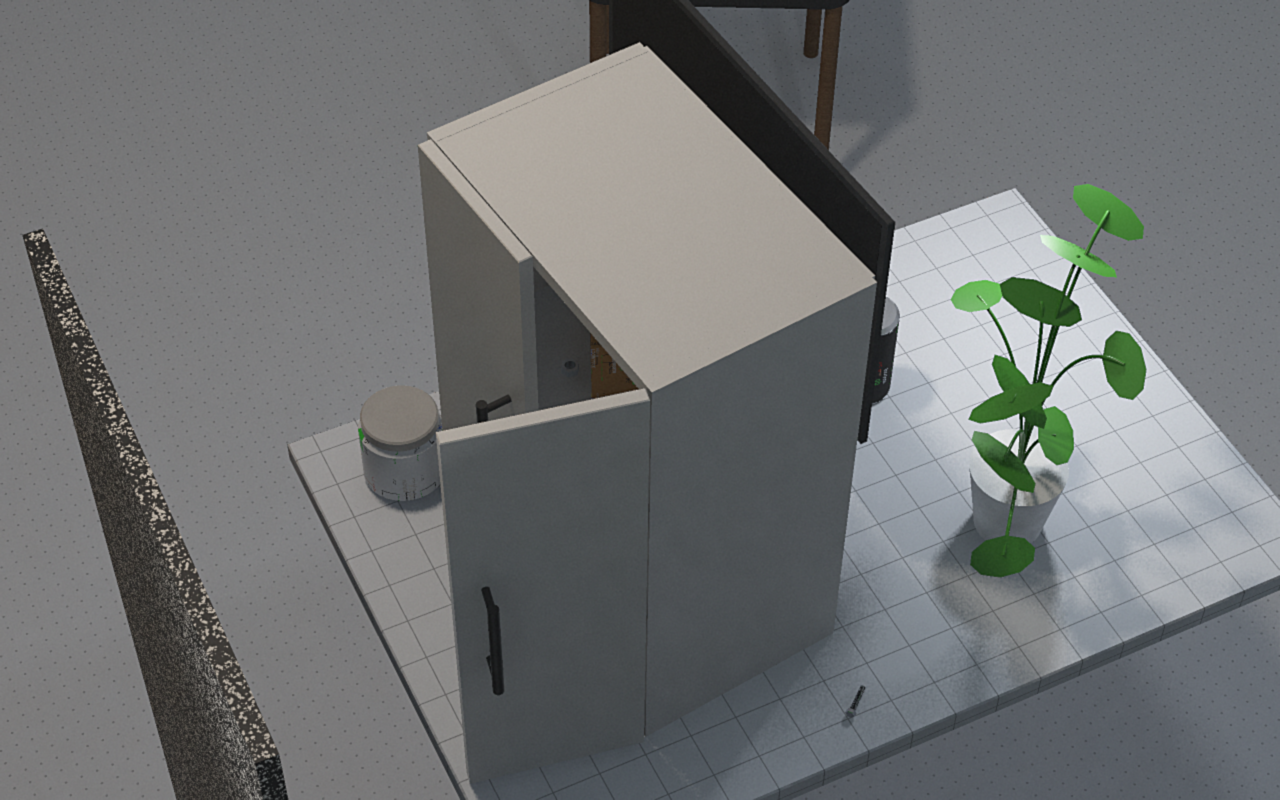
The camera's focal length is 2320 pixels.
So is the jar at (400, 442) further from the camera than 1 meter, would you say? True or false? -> true
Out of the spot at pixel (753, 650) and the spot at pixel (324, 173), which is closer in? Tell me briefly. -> The spot at pixel (753, 650) is nearer.
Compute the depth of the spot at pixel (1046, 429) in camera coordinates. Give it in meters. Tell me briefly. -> Approximately 2.37 meters.
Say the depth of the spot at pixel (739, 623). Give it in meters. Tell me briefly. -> The depth is 2.25 meters.
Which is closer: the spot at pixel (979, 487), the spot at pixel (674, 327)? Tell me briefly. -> Looks like the spot at pixel (674, 327).
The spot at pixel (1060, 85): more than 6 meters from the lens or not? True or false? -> false
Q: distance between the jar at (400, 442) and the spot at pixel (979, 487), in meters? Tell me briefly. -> Looks like 0.60 meters.
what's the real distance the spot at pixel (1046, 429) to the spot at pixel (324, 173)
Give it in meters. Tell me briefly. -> Roughly 2.02 meters.
